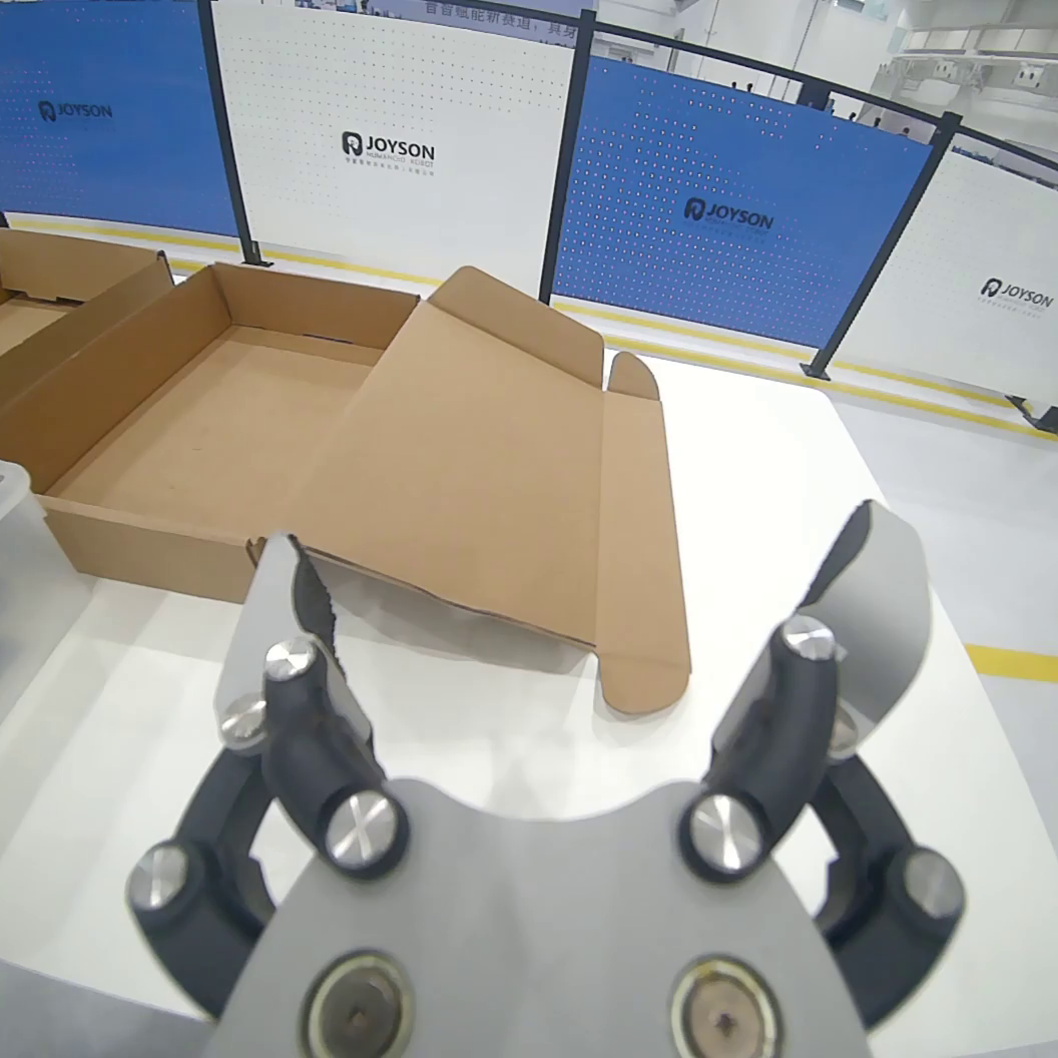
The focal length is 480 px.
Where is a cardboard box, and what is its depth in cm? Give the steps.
Location: (448, 446)
Edge pixels: (60, 364), (673, 522)
Apparent size = sqrt((673 - 60)^2 + (522 - 364)^2) = 633 px
Physical size ≈ 48.0 cm
Distance = focal length * physical size / apparent size = 480 * 48.0 / 633 = 36.4 cm
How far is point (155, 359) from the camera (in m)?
0.40
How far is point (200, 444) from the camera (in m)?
0.38
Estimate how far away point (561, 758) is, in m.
0.26
